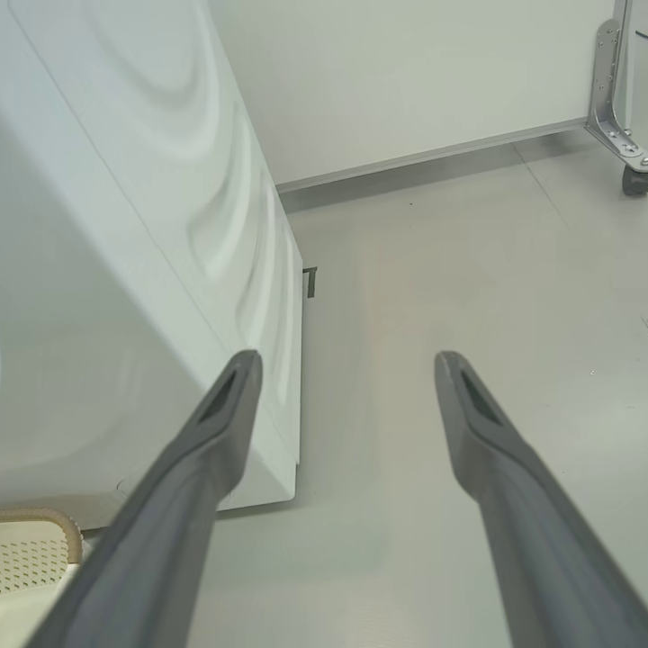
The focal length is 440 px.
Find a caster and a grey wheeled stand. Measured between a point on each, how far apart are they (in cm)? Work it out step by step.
Caster: pixel (636, 181), depth ≈ 68.1 cm
Grey wheeled stand: pixel (604, 127), depth ≈ 75.2 cm
Offset in the image plane ≈ 11.7 cm
Depth offset = 75.2 − 68.1 = 7.1 cm
Total distance = √(offset in the image plane² + depth offset²) = √(11.7² + 7.1²) = 13.7 cm
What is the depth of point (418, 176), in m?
0.893
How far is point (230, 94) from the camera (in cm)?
49.8
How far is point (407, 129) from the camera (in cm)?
77.6
